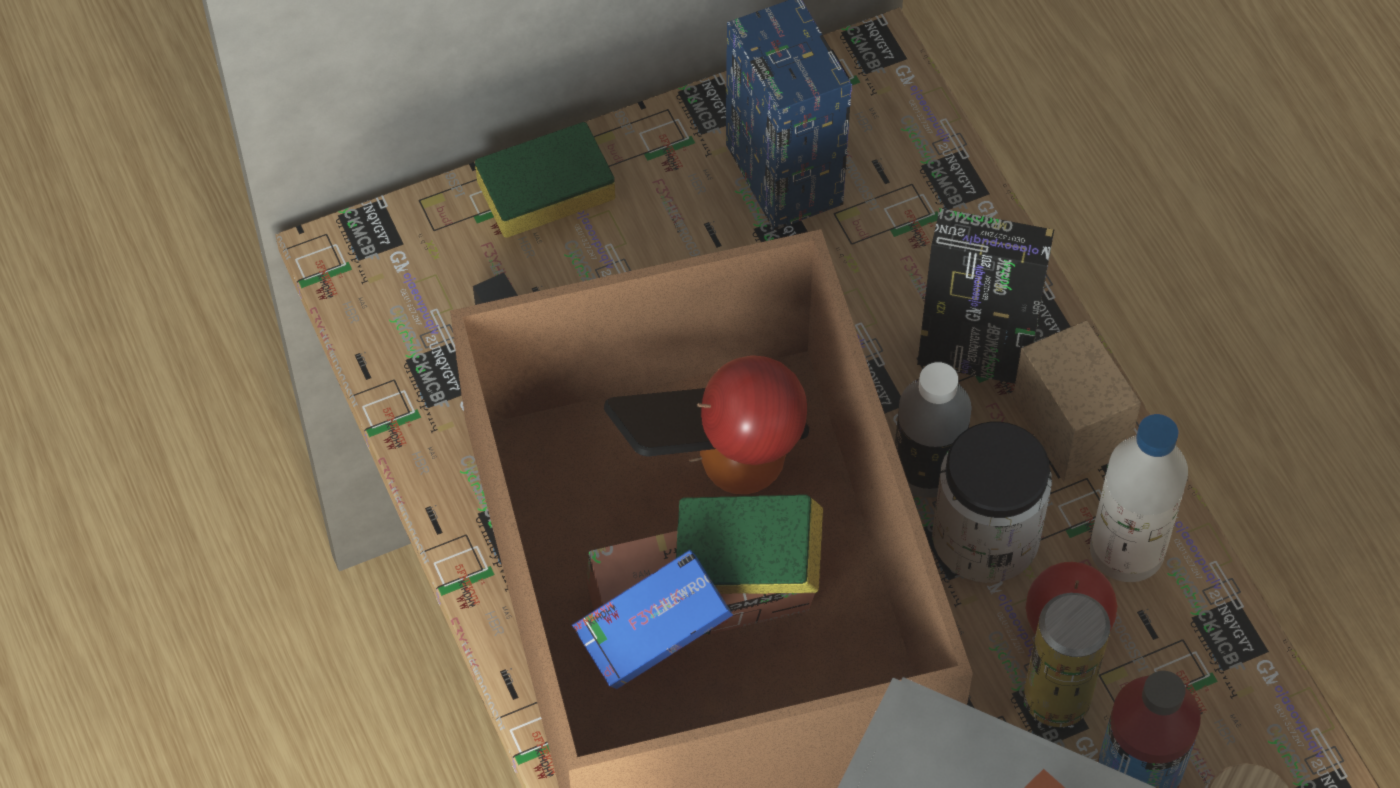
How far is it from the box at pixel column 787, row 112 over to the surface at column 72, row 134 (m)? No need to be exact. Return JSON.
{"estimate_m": 1.3}

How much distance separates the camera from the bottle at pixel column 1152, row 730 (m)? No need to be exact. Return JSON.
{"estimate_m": 2.2}

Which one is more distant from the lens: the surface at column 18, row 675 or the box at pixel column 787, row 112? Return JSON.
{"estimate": "surface at column 18, row 675"}

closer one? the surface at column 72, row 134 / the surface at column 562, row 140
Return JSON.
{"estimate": "surface at column 562, row 140"}

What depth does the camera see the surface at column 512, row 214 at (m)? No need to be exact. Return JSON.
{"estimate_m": 2.5}

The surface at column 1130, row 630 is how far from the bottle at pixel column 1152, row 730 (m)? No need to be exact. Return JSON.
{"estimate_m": 0.2}

